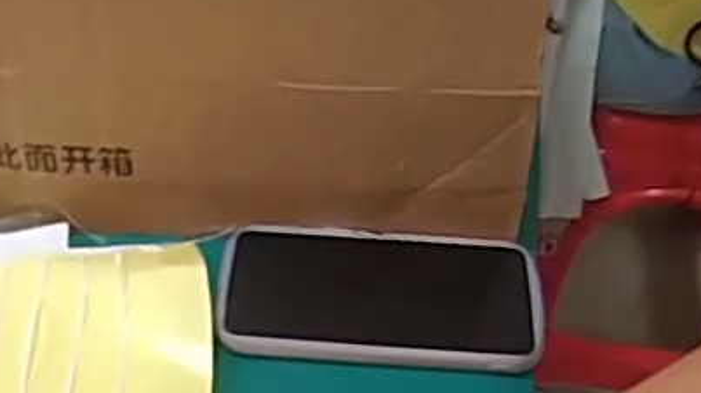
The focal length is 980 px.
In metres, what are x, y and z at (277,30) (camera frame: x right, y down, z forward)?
(-0.039, -0.087, 0.516)

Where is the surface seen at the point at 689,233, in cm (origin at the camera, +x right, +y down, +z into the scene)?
(50.3, 5.6, 148.9)

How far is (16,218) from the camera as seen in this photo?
22.07 inches

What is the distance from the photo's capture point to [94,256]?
517 millimetres

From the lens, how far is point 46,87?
1.682 feet

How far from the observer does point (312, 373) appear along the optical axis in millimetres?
509

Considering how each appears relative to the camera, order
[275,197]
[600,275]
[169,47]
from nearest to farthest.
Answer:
[169,47] < [275,197] < [600,275]

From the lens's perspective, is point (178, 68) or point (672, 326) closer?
point (178, 68)

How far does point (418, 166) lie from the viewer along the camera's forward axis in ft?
1.746

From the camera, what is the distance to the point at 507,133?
0.520 metres

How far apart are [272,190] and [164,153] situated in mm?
63

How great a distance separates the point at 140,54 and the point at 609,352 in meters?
0.861

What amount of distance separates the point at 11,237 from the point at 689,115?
2.403 ft

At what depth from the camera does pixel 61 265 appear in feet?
1.700

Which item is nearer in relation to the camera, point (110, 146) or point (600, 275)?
point (110, 146)

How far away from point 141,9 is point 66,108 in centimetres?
7.6

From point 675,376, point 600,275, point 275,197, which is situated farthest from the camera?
point 600,275

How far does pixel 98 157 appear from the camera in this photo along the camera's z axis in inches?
21.14

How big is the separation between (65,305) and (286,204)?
133 mm

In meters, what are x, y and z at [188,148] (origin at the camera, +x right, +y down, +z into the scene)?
(-0.088, -0.026, 0.533)

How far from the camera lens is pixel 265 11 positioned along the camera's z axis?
507 millimetres

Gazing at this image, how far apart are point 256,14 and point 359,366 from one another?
0.620ft

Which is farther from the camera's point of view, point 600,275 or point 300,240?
point 600,275
